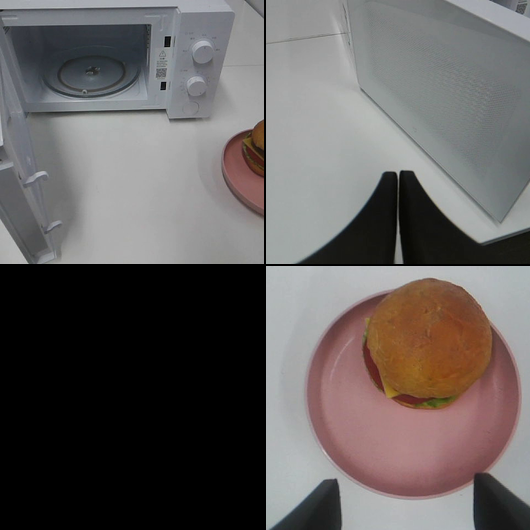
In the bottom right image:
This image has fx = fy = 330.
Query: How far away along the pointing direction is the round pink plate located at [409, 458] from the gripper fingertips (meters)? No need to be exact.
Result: 0.19 meters
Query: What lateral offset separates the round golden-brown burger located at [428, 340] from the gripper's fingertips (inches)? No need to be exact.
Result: right 1 inch
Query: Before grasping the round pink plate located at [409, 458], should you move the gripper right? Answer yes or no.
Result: yes
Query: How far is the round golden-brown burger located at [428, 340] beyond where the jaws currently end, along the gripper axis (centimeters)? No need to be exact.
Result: 15 centimeters
